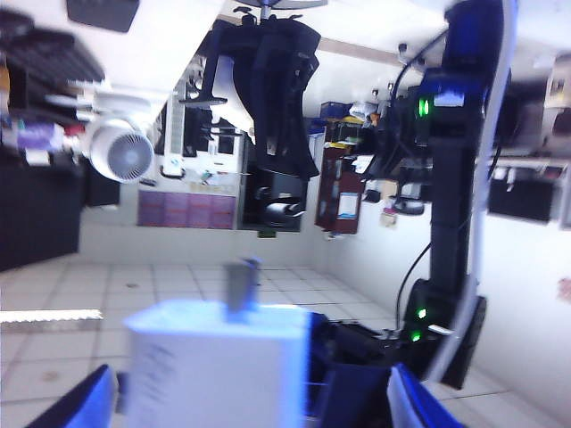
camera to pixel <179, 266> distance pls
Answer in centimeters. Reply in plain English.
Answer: Pixel <179, 266> sits 607.5 cm from the camera.
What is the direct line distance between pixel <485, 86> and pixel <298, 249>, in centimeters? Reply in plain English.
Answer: Measured point to point, pixel <485, 86> and pixel <298, 249> are 616.0 cm apart.
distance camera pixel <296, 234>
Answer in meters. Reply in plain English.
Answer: Pixel <296, 234> lies at roughly 6.458 m from the camera.
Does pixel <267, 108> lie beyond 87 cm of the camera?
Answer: Yes
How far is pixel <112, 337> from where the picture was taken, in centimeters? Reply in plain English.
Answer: The range from the camera to pixel <112, 337> is 382.1 cm.
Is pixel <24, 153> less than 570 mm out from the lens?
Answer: No
